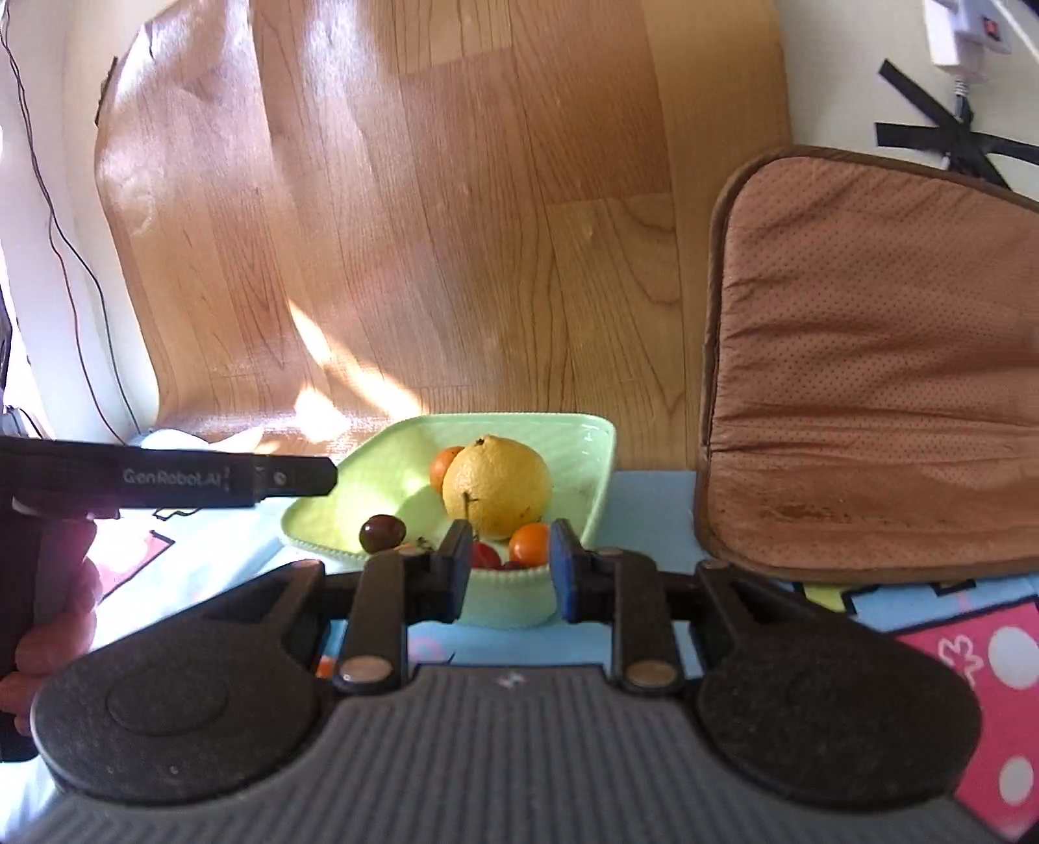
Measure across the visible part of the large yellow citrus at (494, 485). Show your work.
True size ≈ 6.5 cm
Opposite edges: (453, 455), (541, 519)
Size in pixels = √((541 - 453)² + (519 - 455)²) = 109 px
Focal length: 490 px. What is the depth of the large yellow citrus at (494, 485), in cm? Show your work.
Depth = focal length × true size / size in pixels = 490 × 6.5 / 109 = 29.2 cm
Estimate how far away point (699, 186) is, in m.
0.28
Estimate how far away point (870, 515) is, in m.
0.23
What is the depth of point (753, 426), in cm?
33.5
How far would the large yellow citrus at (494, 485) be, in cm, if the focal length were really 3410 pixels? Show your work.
Depth = focal length × true size / size in pixels = 3410 × 6.5 / 109 = 203.3 cm
